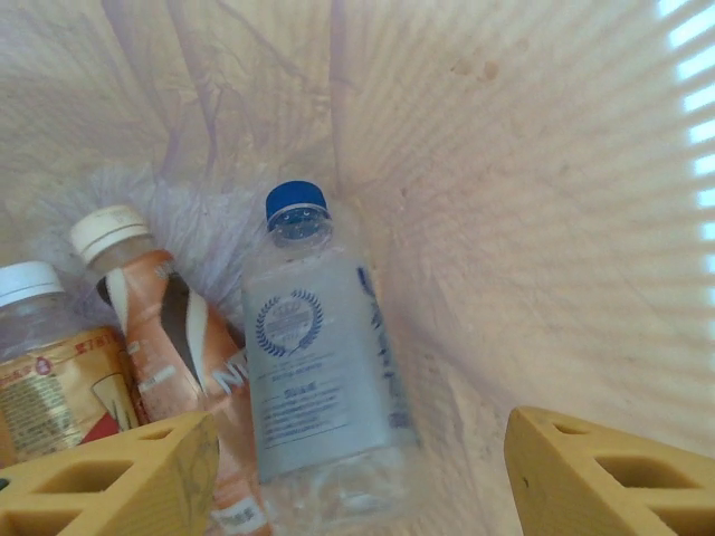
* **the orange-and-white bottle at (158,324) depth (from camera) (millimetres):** 189
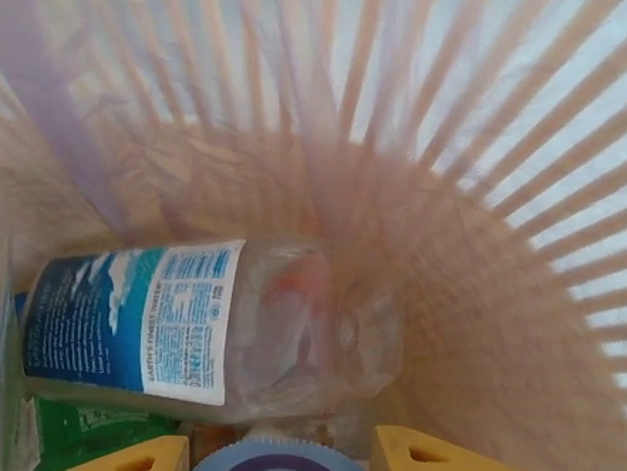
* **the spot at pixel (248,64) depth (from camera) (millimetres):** 85
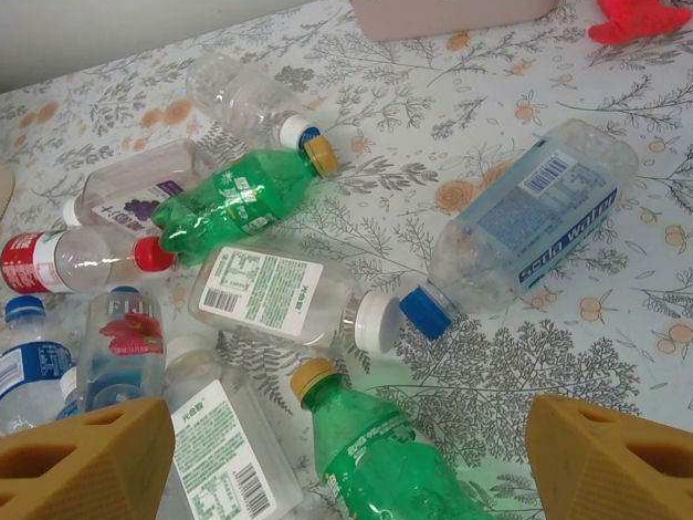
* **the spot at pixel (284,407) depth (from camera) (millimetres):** 314
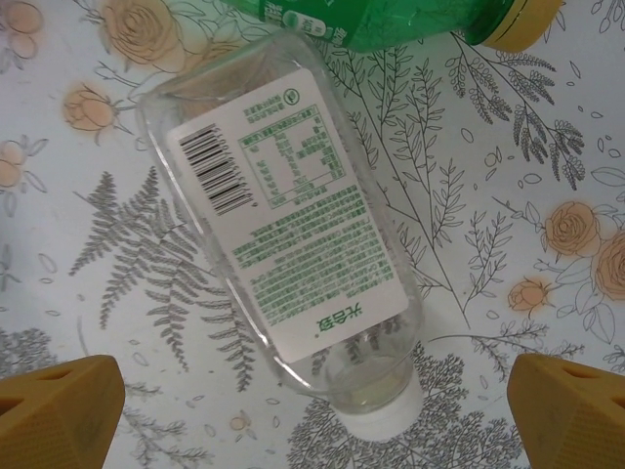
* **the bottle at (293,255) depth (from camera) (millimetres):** 136
